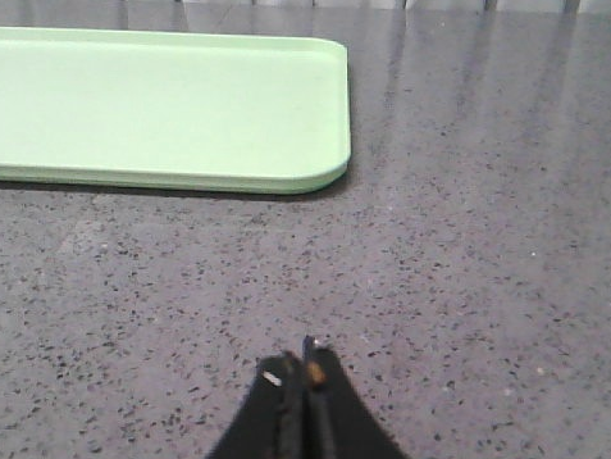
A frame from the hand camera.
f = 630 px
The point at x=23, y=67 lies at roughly 477 millimetres from the camera.
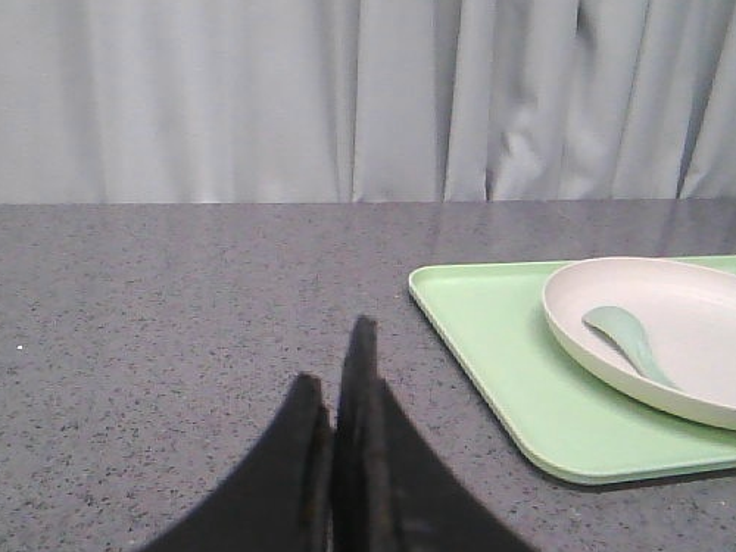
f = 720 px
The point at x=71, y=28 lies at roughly 658 millimetres from the camera.
